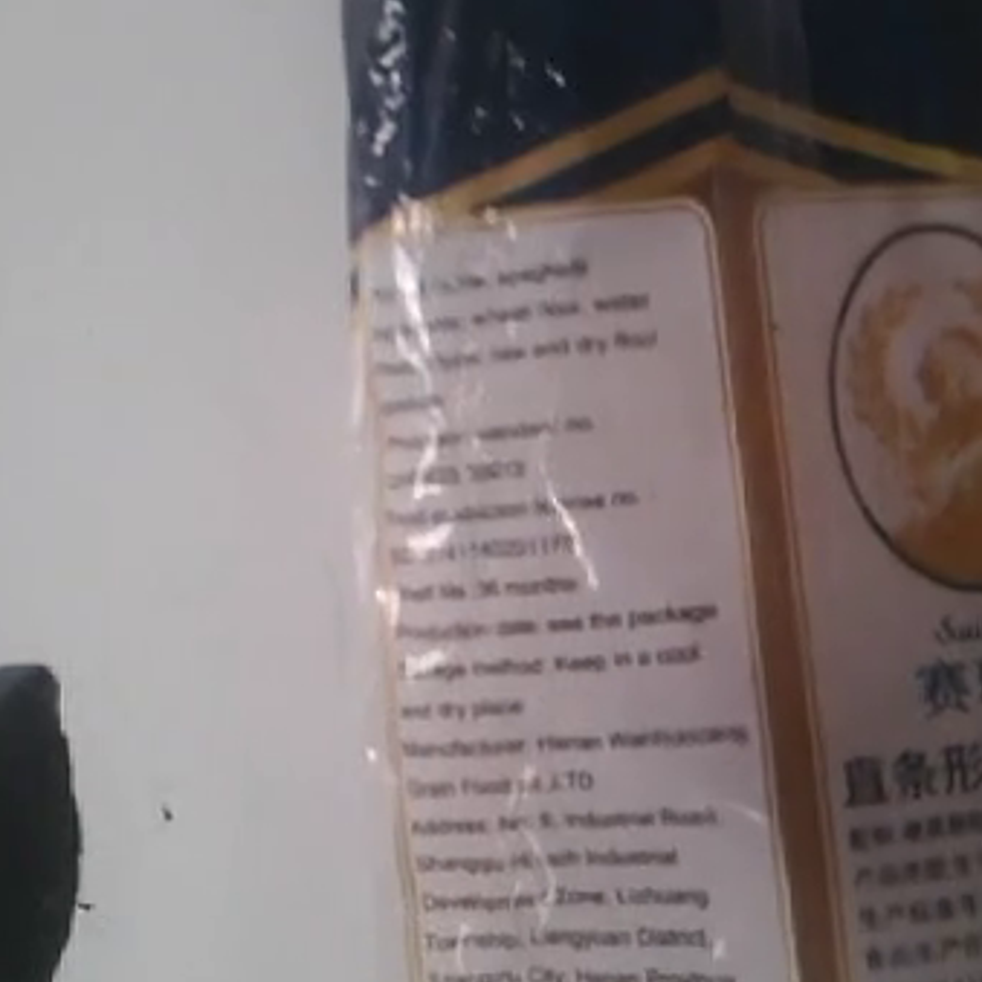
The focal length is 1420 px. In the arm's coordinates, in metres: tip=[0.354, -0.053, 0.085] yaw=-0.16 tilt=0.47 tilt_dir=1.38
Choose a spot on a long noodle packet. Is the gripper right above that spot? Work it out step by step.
Long noodle packet: pixel (748, 748)
Spot straight below the gripper: (615, 714)
Error right in the picture ≈ 0.015 m
Error up in the picture ≈ -0.003 m
Picture right, in the arm's axes = (cos(yaw), sin(yaw)) = (cos(-0.16), sin(-0.16)) = (0.987, -0.159)
Picture up, in the arm's axes = (-sin(yaw), cos(yaw)) = (0.159, 0.987)
Move = error right × picture right + error up × picture up = 0.015 × (0.987, -0.159) + (-0.003) × (0.159, 0.987) = (0.014, -0.005) m
Target = tip + move = (0.354, -0.053) + (0.014, -0.005) = (0.368, -0.058) m
Distance to move = √(0.014² + (-0.005)²) = 0.015 m
Lined up (within 0.02 m)? 0.015 < 0.02, so yes
